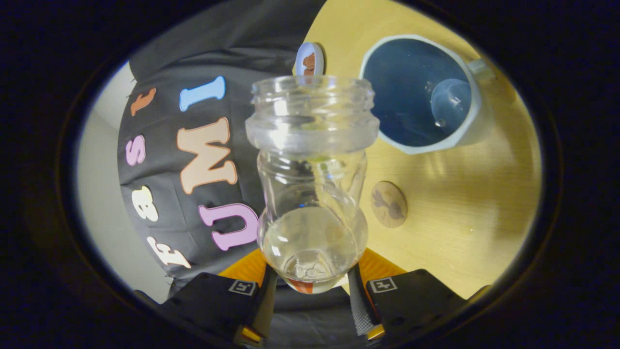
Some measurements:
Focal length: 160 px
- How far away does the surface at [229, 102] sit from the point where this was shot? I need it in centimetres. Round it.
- Depth: 60 cm.
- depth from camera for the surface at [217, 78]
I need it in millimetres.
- Its depth is about 547 mm.
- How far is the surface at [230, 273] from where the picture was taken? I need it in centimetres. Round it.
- About 8 cm from the camera.
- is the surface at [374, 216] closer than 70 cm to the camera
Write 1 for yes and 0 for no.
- 1
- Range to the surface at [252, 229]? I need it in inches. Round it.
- The surface at [252, 229] sits about 28 in away.
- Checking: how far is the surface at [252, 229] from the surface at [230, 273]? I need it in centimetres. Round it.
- approx 70 cm
